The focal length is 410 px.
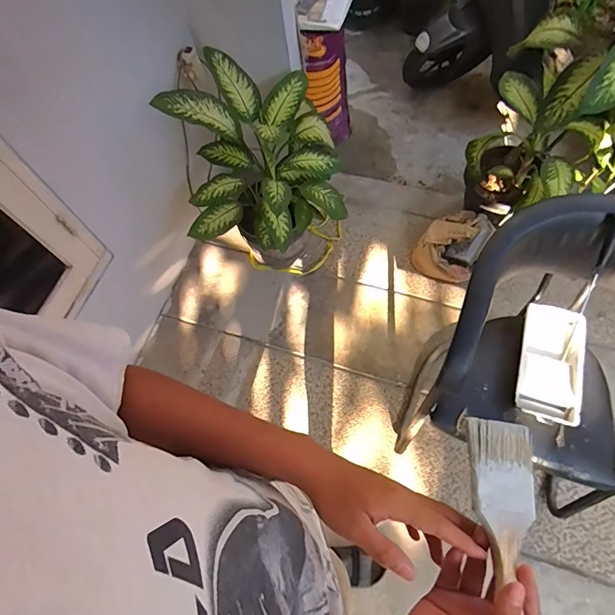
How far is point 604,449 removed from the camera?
1081 mm

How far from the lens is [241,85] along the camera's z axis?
1.451 metres

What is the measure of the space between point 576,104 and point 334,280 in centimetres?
105.4

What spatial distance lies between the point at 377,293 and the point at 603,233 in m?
0.910

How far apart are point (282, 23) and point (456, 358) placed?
145.3cm

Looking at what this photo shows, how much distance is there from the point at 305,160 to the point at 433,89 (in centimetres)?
141.5

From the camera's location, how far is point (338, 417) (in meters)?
1.585

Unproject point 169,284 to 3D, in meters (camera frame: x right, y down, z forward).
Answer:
(-0.623, -0.104, 1.828)

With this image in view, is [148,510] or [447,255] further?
[447,255]

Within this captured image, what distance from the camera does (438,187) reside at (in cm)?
211.7

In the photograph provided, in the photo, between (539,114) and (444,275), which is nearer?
(539,114)

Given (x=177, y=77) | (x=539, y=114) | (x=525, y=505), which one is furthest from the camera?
(x=177, y=77)

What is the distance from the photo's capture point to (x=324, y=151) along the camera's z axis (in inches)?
55.77

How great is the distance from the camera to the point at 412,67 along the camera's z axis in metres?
2.220

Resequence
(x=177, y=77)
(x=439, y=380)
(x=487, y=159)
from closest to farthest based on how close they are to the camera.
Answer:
1. (x=439, y=380)
2. (x=177, y=77)
3. (x=487, y=159)

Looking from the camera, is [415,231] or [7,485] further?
[415,231]

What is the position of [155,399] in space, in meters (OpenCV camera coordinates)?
(-0.155, 0.094, 0.414)

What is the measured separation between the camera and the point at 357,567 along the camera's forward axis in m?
1.317

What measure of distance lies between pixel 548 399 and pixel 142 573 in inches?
46.23

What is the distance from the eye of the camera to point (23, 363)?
23.7cm

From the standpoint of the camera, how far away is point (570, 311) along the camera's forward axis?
118.5 cm

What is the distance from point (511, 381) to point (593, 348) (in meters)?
0.786

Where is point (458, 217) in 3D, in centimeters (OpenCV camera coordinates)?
(65.0, -38.6, 174.6)
